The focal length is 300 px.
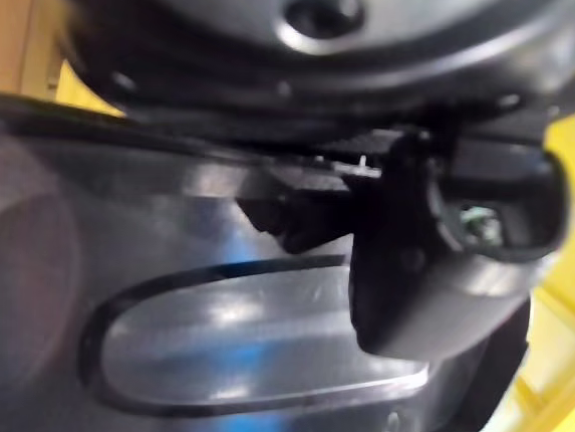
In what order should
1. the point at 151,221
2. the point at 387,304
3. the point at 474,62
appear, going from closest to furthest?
the point at 474,62, the point at 387,304, the point at 151,221

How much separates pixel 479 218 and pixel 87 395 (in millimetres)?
139

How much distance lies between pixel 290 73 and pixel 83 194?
75 millimetres

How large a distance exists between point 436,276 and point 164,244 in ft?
0.272

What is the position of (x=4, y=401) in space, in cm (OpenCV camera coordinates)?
(-8.7, 5.7, 9.6)

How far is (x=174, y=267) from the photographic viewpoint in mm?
105

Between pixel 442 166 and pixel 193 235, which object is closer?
pixel 442 166

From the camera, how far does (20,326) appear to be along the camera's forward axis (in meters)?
0.096

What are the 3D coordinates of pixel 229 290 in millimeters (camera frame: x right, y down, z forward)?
(-22, 28, 115)

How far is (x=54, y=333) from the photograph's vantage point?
0.101 metres

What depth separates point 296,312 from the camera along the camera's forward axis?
0.411ft

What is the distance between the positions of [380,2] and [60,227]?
0.101 meters

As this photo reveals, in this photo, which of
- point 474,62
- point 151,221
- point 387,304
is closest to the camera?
point 474,62

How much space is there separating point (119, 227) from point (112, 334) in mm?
37

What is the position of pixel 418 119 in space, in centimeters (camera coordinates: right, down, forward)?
(2.6, -1.9, 5.8)

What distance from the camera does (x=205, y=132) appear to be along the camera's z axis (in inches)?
2.52

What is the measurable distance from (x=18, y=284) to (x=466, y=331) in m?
0.123

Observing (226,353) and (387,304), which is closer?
(387,304)

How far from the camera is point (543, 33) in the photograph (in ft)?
0.123

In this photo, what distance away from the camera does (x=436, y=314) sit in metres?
0.065

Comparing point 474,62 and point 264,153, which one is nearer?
point 474,62

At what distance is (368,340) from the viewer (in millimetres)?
86

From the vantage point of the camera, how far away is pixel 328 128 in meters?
0.061
